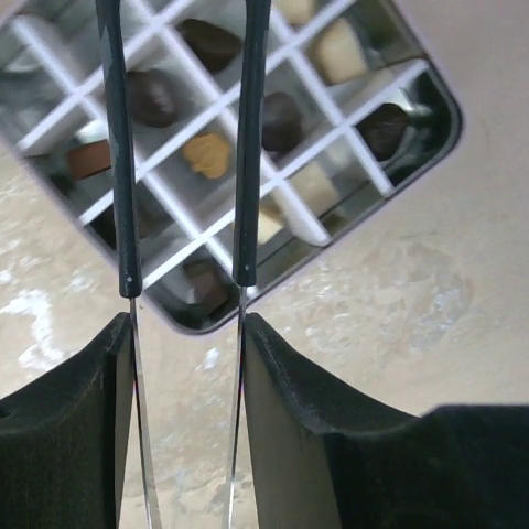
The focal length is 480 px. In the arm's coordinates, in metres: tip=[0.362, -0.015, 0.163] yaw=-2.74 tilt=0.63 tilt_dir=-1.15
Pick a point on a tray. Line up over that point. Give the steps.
Tray: pixel (31, 79)
Spot straight below the gripper: (193, 250)
Error right in the image ≈ -0.079 m
Error up in the image ≈ 0.083 m
Image right, in the arm's axes = (cos(yaw), sin(yaw)) = (cos(-2.74), sin(-2.74)) = (-0.920, -0.391)
Image up, in the arm's axes = (-sin(yaw), cos(yaw)) = (0.391, -0.920)
Move = error right × image right + error up × image up = -0.079 × (-0.920, -0.391) + 0.083 × (0.391, -0.920) = (0.105, -0.045) m
Goal = tip + move = (0.362, -0.015) + (0.105, -0.045) = (0.467, -0.060) m
Length of the move = √(0.105² + (-0.045)²) = 0.114 m
Lined up to begin with (within 0.02 m)? 0.114 ≥ 0.02, so no
